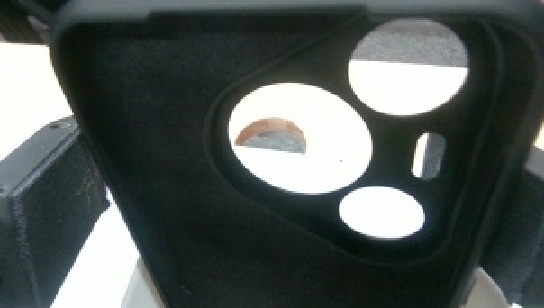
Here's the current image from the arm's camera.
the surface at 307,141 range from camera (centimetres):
27.1
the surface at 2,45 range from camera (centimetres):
37.1
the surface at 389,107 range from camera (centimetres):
27.5
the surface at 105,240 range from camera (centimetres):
21.5
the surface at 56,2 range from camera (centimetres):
124.3
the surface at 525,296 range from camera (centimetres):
7.9
